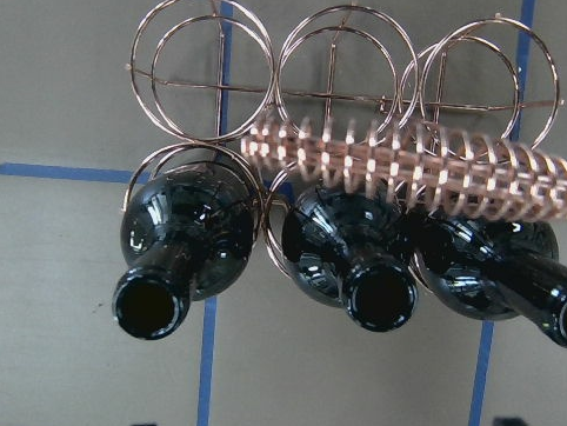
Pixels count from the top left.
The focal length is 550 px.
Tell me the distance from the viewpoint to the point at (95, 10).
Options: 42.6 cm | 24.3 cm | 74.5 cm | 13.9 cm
42.6 cm
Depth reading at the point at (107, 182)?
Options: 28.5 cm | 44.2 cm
44.2 cm
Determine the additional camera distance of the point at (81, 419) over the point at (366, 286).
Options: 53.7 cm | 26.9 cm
26.9 cm
